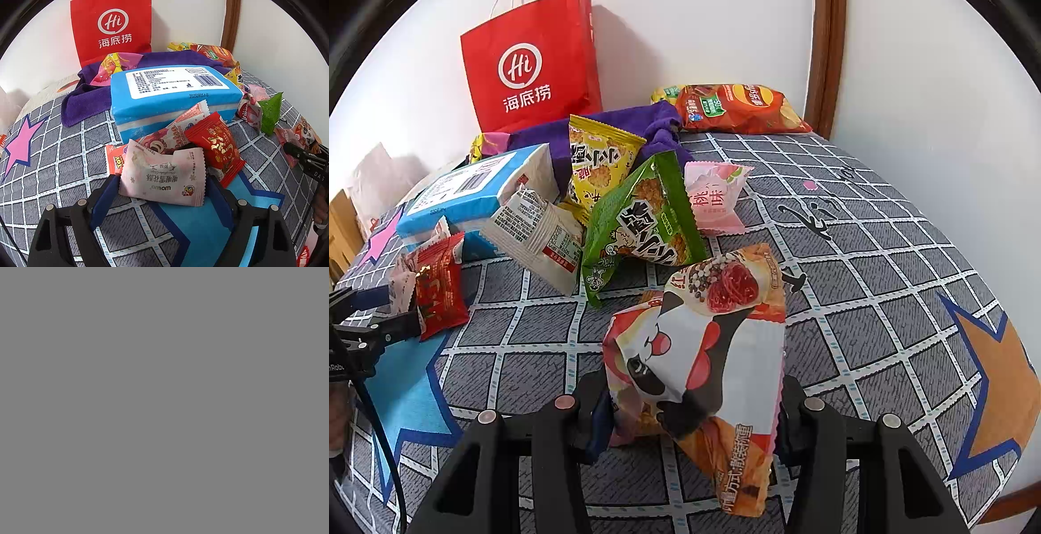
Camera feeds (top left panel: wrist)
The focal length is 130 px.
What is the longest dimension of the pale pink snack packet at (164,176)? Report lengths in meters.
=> 0.070m
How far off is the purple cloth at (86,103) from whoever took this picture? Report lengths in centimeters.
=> 15.6cm
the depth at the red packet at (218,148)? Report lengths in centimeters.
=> 10.8cm
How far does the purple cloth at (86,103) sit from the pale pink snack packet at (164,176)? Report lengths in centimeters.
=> 15.5cm
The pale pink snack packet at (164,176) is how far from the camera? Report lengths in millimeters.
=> 96mm
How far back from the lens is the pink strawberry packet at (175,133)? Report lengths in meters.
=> 0.116m
